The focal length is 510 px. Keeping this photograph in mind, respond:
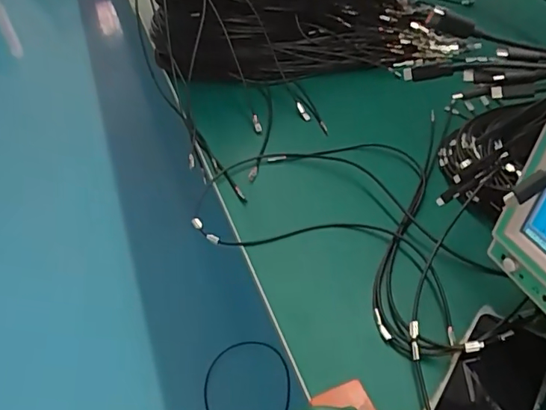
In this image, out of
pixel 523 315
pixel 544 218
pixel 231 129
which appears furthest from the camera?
pixel 231 129

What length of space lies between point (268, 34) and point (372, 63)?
18.1cm

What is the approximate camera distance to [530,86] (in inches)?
12.80

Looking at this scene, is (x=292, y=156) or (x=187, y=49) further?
(x=187, y=49)

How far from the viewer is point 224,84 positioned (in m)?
0.85

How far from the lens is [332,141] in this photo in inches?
27.86

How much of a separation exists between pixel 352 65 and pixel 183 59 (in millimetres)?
281

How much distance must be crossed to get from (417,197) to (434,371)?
0.22 m

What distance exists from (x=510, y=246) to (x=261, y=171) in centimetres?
36.4

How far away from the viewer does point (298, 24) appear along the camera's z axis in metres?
0.82

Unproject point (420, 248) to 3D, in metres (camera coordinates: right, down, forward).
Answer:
(0.163, 0.047, 0.558)

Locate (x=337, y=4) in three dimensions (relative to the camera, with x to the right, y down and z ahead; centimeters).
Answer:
(11.1, -34.4, 86.8)

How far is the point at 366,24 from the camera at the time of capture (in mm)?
871

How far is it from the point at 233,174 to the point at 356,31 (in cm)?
35.5

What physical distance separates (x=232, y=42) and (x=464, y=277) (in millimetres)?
505

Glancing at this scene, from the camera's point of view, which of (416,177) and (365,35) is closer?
(416,177)

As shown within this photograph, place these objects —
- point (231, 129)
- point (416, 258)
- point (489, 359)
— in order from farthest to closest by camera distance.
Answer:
point (231, 129), point (489, 359), point (416, 258)

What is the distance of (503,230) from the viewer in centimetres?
41.2

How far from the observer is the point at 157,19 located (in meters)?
0.87

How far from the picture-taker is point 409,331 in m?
0.47

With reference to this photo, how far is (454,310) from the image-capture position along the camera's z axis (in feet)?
1.61

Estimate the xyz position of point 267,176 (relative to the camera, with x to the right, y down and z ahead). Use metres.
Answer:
(-0.008, -0.039, 0.692)

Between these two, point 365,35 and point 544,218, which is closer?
point 544,218
